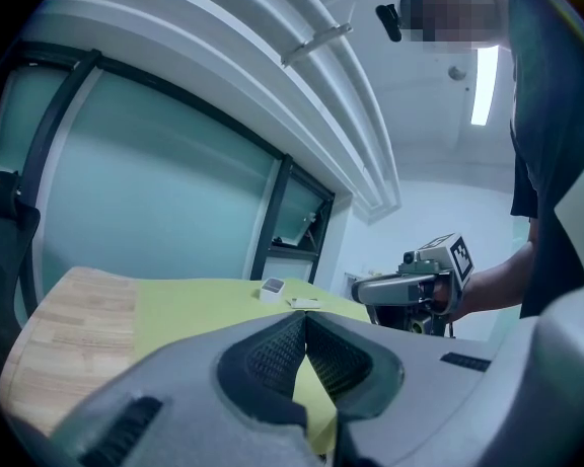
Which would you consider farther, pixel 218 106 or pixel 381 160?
pixel 381 160

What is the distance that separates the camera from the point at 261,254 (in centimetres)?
126.4

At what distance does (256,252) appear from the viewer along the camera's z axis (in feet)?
4.19

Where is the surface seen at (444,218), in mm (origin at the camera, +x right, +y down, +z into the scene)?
(2161, -229, 1588)

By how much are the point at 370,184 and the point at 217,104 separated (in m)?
1.78

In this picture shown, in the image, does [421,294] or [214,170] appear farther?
[214,170]

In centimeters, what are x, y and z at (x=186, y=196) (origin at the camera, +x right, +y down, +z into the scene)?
(-69.2, -24.4, 88.9)

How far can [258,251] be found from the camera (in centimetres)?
126.8

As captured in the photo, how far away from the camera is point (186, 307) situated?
1.470 feet

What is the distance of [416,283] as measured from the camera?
0.14m

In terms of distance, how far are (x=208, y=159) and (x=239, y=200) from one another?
37.2 cm

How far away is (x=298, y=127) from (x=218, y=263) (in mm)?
1193

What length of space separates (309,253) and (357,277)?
0.78 meters

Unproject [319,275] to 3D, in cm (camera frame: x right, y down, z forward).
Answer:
(33.8, 51.1, 181.3)

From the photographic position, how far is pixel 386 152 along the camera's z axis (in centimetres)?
108.2

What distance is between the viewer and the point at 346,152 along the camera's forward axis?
129.4cm

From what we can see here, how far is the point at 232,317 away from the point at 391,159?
1623 mm

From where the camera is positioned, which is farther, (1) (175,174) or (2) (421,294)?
(1) (175,174)

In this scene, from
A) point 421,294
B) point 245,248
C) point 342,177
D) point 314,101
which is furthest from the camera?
point 342,177

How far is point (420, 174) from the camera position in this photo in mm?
1885

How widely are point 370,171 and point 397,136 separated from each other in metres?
1.42

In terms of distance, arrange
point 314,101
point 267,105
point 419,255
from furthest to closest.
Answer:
point 314,101 > point 267,105 > point 419,255

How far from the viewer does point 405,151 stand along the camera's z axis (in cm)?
208.0
